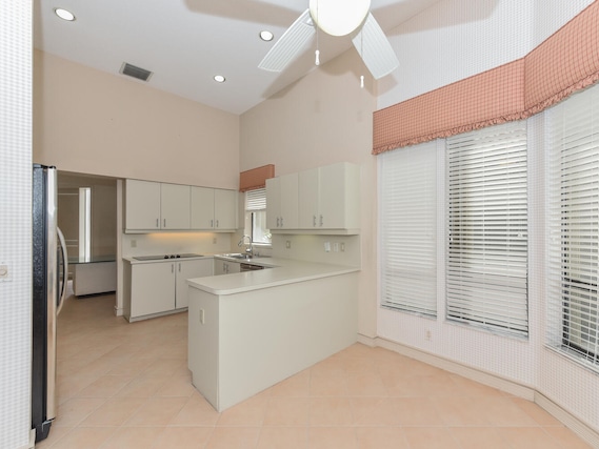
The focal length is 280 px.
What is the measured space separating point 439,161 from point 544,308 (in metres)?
1.44

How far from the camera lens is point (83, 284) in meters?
5.50

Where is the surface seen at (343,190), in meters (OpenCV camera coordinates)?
(0.49, -0.37, 3.00)

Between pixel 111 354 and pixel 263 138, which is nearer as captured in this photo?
pixel 111 354

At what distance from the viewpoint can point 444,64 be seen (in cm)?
249

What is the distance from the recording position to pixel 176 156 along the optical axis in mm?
4629

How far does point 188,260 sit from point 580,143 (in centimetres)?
468

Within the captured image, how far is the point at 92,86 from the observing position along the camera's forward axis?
3878 mm

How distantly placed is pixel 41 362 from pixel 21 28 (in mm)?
2007

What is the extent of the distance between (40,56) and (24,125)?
2.73 m

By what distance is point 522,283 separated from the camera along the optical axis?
2.10 metres

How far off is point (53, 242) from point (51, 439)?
1227 millimetres

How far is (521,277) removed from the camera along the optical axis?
2.10m

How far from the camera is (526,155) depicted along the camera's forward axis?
6.79 ft

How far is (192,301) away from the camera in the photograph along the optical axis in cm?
237

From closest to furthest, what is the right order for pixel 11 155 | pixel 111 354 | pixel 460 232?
pixel 11 155, pixel 460 232, pixel 111 354

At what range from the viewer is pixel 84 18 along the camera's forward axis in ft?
9.59

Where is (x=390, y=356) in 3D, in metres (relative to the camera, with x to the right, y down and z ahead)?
(0.93, 1.35, 2.80)

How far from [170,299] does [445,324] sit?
3734mm

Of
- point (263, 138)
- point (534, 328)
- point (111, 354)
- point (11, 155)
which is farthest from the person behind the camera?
point (263, 138)

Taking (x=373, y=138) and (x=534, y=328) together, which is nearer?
(x=534, y=328)

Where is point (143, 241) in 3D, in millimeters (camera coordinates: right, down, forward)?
(-2462, 268, 4591)

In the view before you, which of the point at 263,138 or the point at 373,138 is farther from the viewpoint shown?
the point at 263,138
